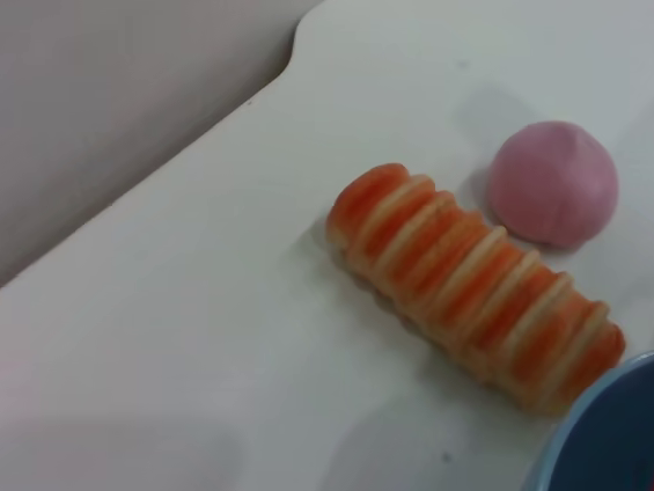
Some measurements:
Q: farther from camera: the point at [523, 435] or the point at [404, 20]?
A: the point at [404, 20]
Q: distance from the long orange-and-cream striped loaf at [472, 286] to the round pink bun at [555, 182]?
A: approximately 7.5 cm
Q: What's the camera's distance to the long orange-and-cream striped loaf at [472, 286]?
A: approximately 30.3 cm
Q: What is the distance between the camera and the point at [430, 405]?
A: approximately 30.8 cm
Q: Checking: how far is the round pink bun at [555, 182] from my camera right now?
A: approximately 33.9 cm
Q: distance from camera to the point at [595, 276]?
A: approximately 36.0 cm
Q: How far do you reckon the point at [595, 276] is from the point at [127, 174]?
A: approximately 25.4 cm
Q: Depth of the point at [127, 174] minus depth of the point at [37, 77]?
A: approximately 9.1 cm
